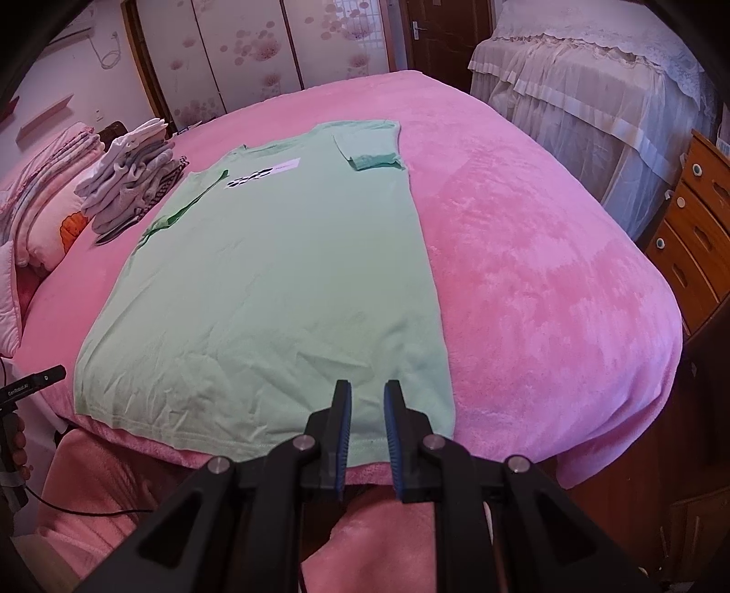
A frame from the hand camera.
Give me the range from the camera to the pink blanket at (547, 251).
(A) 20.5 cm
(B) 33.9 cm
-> A
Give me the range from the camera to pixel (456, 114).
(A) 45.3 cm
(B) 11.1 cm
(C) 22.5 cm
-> A
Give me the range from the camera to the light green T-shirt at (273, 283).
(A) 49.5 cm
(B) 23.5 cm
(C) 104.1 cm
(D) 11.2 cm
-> B
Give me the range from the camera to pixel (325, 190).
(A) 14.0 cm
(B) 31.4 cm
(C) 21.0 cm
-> B
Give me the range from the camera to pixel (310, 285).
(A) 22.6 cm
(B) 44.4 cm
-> A
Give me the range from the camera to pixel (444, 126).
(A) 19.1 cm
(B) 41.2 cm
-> B
